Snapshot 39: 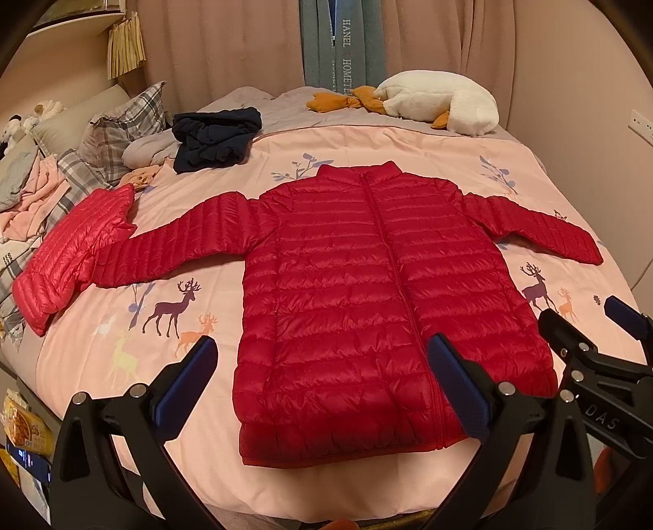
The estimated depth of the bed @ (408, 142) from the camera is 68 centimeters.
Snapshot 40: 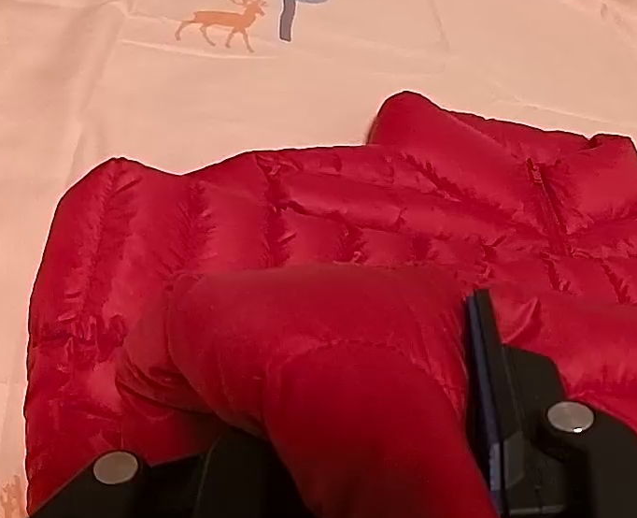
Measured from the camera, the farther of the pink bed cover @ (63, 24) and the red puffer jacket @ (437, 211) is the pink bed cover.
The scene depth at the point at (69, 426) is 16 centimeters.
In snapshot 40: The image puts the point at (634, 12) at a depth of 59 centimeters.
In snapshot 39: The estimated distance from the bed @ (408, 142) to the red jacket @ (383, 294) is 58 centimeters.
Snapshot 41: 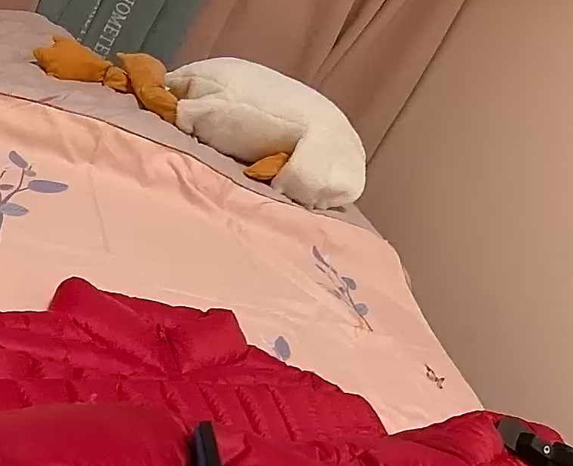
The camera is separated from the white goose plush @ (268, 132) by 93 centimeters.
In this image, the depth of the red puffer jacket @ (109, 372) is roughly 31 centimeters.
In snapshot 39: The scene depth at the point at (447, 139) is 67 centimeters.
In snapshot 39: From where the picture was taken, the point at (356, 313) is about 29 centimeters away.
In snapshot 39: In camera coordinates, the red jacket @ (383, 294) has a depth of 31 centimeters.
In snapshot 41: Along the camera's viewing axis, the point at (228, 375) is 40 centimeters out.
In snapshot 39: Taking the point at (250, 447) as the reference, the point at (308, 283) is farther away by 15 centimeters.
